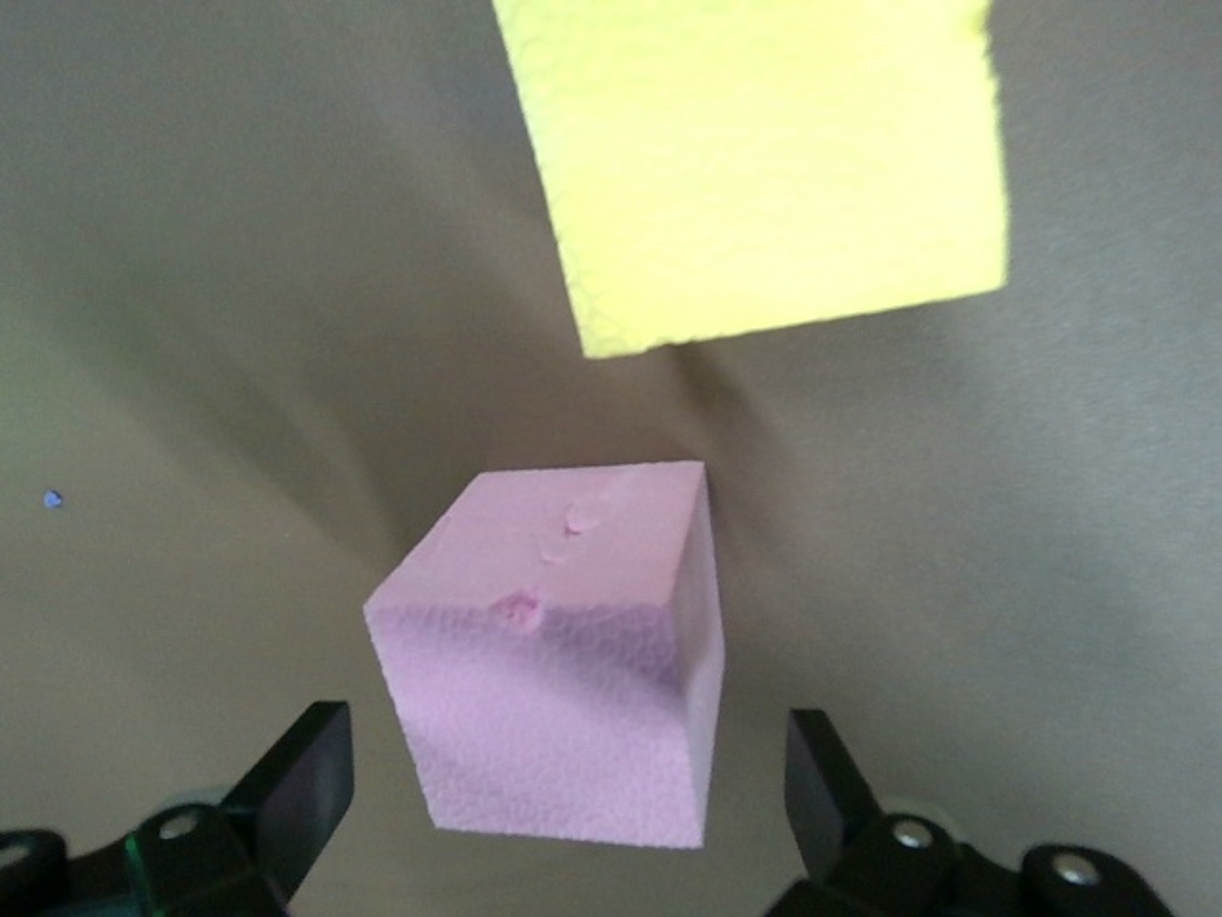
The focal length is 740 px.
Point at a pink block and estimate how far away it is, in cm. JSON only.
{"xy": [545, 631], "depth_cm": 13.4}
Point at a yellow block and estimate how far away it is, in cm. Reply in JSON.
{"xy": [760, 163], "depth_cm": 9.6}
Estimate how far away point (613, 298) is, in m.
0.107
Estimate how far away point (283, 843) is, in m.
0.121
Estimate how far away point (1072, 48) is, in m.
0.135
